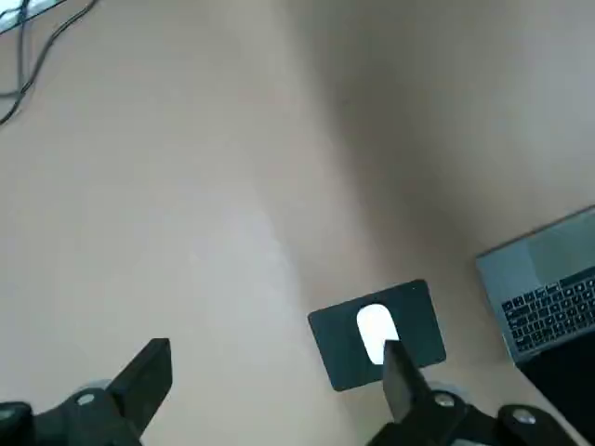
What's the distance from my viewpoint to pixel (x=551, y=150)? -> About 56 cm.
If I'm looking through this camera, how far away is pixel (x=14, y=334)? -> About 63 cm.
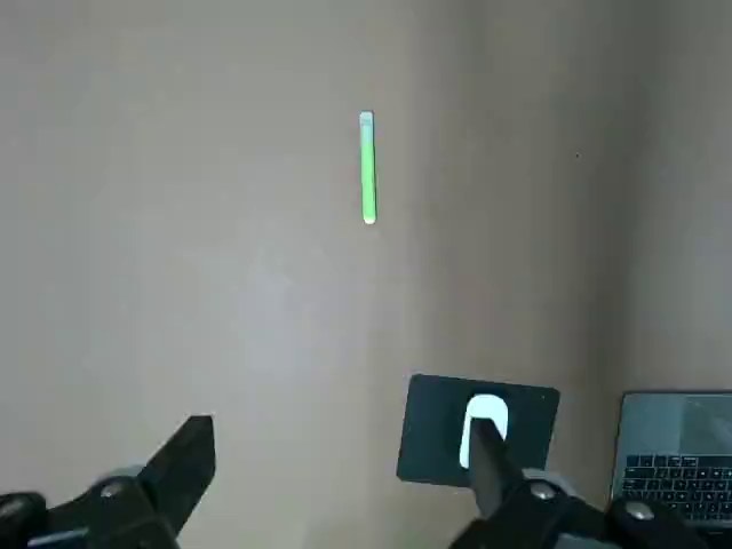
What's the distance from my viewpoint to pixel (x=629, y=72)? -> About 53 cm.
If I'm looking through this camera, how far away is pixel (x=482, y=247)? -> About 57 cm.
